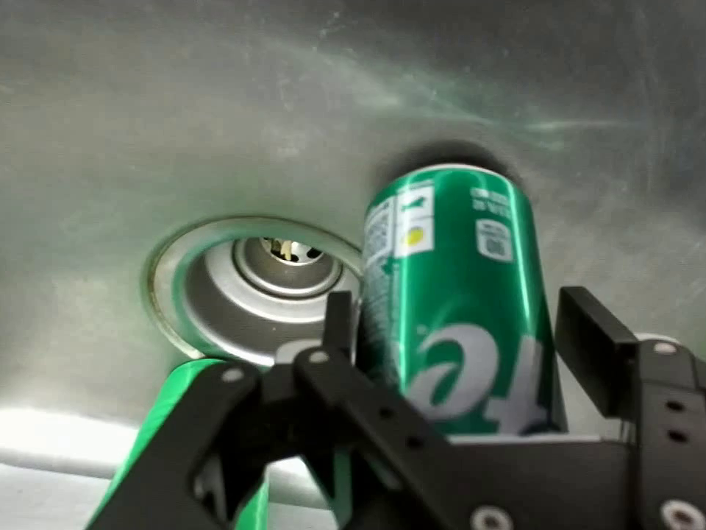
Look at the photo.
(1) By what amount is point (705,156) deeper than the slim green cylindrical can at (459,295)?
Solution: Point (705,156) is farther from the camera than the slim green cylindrical can at (459,295) by 3.0 centimeters.
(2) Estimate the distance between the camera and point (41,218).
Solution: Along the camera's viewing axis, point (41,218) is 20.6 centimeters out.
(3) Please report the distance between the lens and point (118,76).
Solution: The distance from the camera to point (118,76) comes out to 16.4 centimeters.
